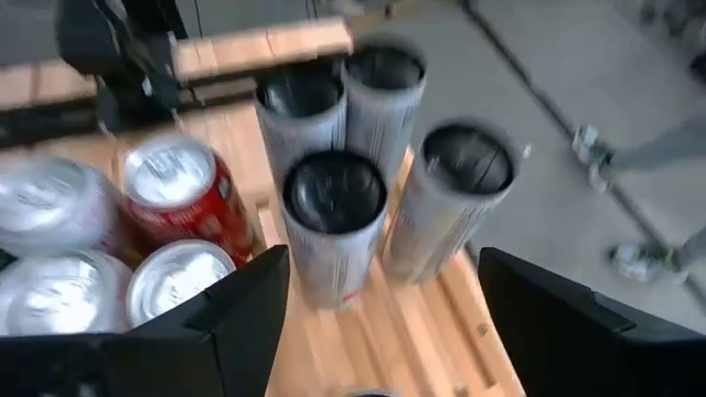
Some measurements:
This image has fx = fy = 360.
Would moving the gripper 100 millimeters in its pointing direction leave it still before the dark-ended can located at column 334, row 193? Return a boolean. false
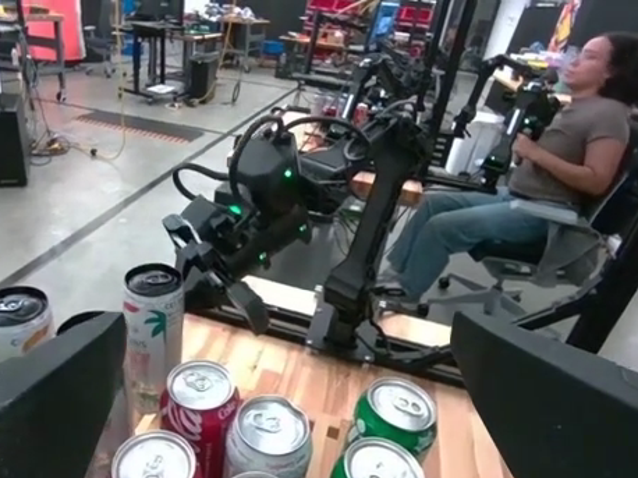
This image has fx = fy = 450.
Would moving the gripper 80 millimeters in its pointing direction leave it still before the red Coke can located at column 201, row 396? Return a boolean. true
